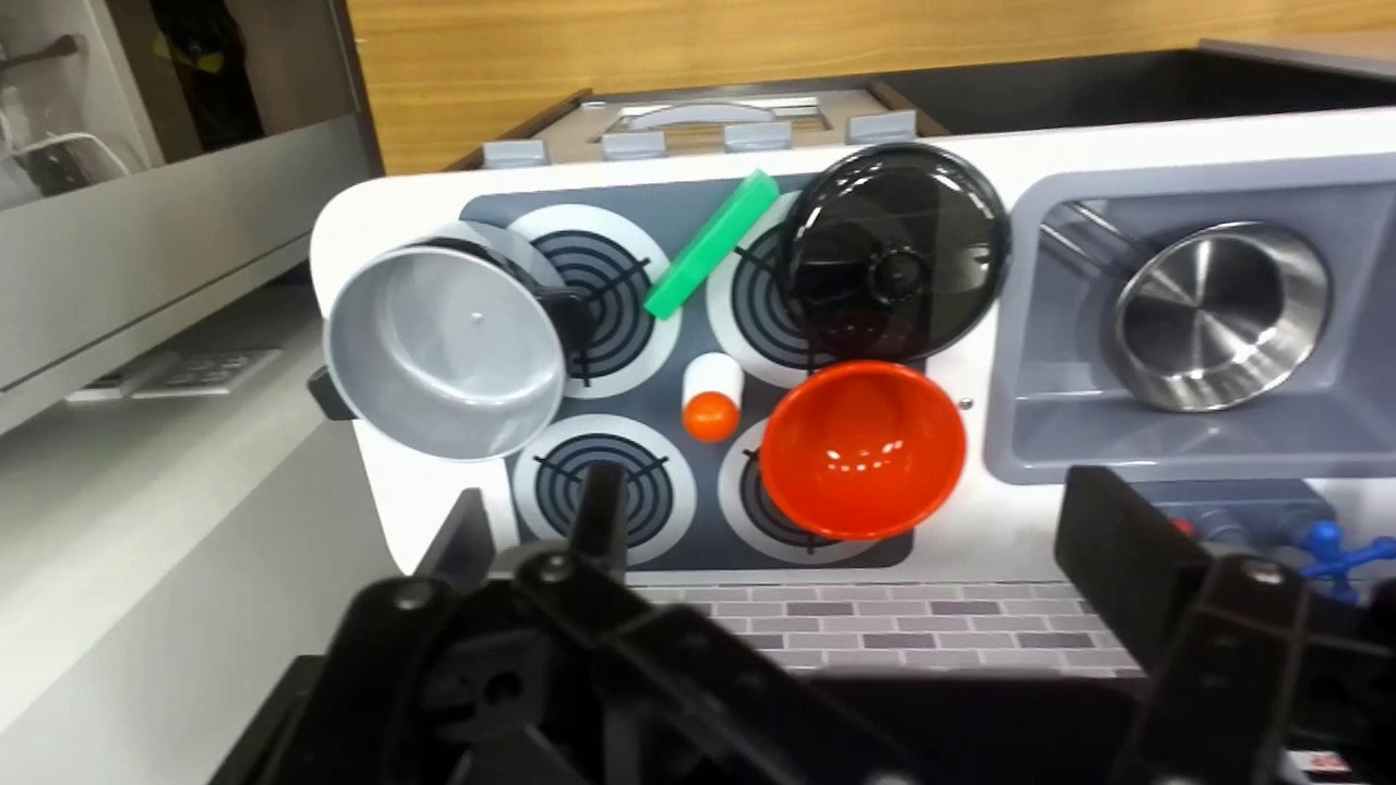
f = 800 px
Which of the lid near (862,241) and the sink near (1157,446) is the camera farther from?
The sink, by depth.
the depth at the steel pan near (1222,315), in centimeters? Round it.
It's 49 centimeters away.
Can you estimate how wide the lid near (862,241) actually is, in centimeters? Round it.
It measures about 12 centimeters.
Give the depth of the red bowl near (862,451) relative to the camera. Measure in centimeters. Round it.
46 centimeters or so.
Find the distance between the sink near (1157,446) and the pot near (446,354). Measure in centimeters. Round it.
Just about 44 centimeters.
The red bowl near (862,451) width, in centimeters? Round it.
It measures about 11 centimeters.
